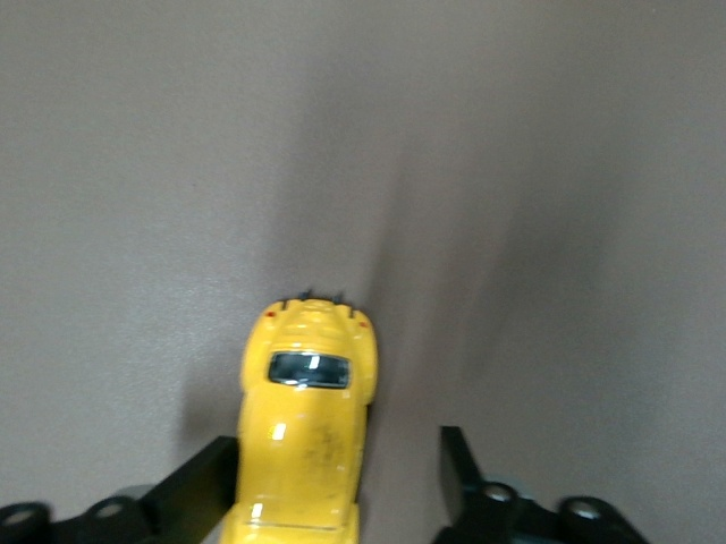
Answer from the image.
Work out how far the yellow beetle car at <311, 356> is from the camera's viewpoint. Measure in cm. Roughly is fine.
~14 centimeters.

For a straight-on approach to the yellow beetle car at <311, 356>, what lateral and vertical repositioning does the gripper need first? Measure in cm. Roughly is fine.
Left 1 centimeter; up 4 centimeters.

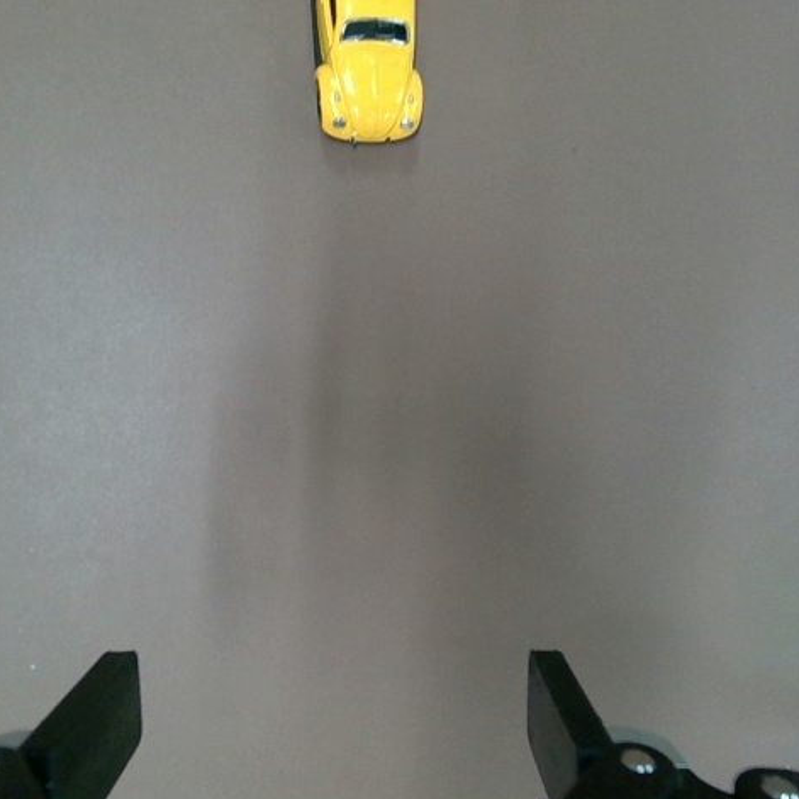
Work out how far the yellow beetle car at <368, 85> is from the camera's viewpoint. Measure in cm. Roughly is fine.
~28 centimeters.

For a straight-on approach to the yellow beetle car at <368, 85>, what lateral and vertical repositioning does the gripper need first? Measure in cm. Roughly is fine.
Right 1 centimeter; up 19 centimeters.

